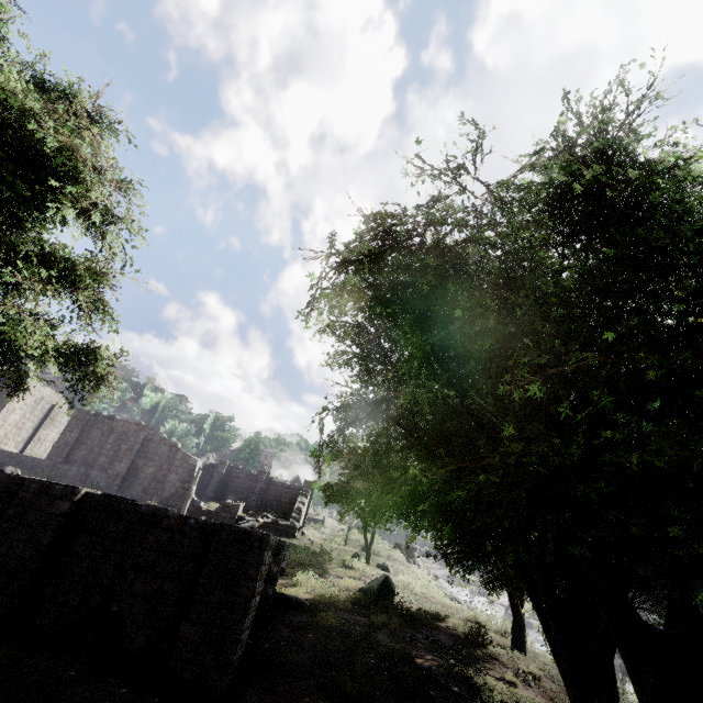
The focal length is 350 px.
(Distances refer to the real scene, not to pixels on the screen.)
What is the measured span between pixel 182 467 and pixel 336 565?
15026 mm

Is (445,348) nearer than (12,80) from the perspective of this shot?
Yes

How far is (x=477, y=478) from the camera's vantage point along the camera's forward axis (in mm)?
3465

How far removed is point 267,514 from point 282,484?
8.50 meters

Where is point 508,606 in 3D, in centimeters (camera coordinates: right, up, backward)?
(2332, -3805, -5238)

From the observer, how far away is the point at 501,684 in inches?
389

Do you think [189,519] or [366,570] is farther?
[366,570]

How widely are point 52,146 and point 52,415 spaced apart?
37382 millimetres

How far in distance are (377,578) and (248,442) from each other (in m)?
42.8

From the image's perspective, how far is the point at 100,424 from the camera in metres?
29.2

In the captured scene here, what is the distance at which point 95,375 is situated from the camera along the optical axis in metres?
10.0

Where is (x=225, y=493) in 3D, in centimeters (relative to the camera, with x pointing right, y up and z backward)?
(-1294, -1463, -3616)

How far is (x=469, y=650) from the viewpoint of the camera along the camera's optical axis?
1220 centimetres

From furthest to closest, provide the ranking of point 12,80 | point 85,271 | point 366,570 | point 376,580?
point 366,570
point 376,580
point 85,271
point 12,80

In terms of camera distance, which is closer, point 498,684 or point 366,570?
point 498,684

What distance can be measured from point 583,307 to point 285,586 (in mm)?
16438

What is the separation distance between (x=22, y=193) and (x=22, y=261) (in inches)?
54.5

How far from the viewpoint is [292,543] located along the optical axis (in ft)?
80.7

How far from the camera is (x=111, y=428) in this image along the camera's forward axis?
29109mm

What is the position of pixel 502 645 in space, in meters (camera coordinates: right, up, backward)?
(6.21, -12.09, -14.46)

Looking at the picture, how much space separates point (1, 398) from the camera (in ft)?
92.9

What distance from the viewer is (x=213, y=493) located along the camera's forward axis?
34.8 metres

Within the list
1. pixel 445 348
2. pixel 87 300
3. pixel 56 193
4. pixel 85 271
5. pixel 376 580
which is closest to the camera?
pixel 445 348
